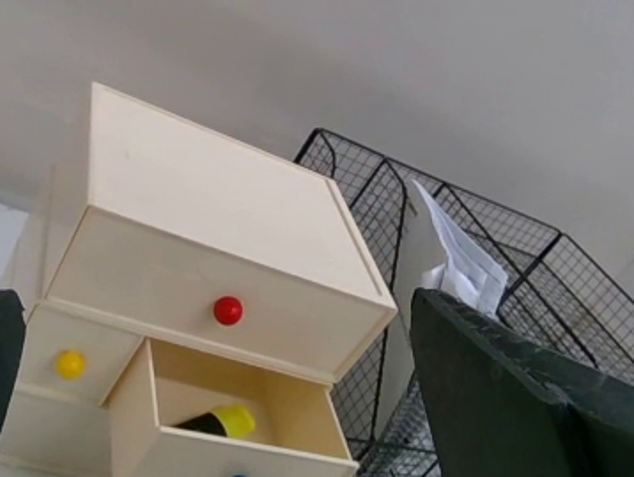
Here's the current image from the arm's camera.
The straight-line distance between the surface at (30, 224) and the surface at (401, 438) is 38.4 cm.
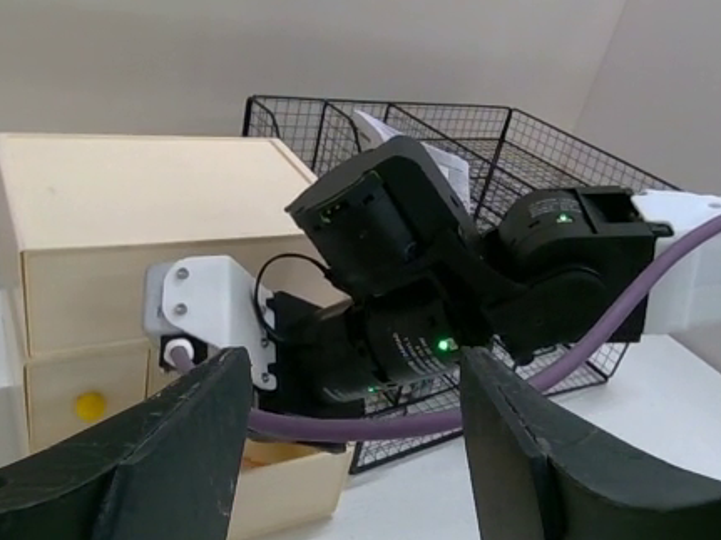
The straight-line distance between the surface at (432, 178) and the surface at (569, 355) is 10.0 cm.
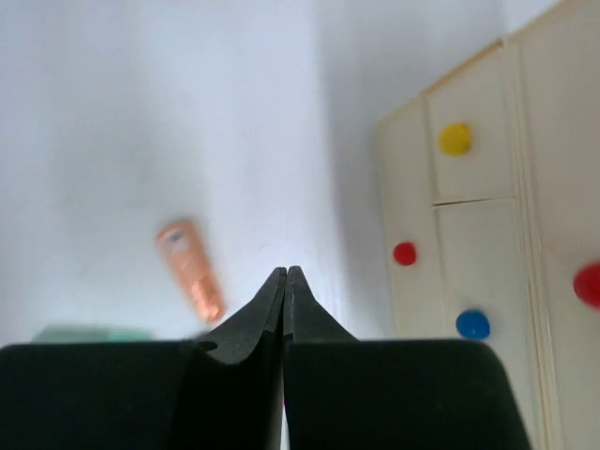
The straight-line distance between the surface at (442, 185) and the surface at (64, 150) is 28.2 cm.
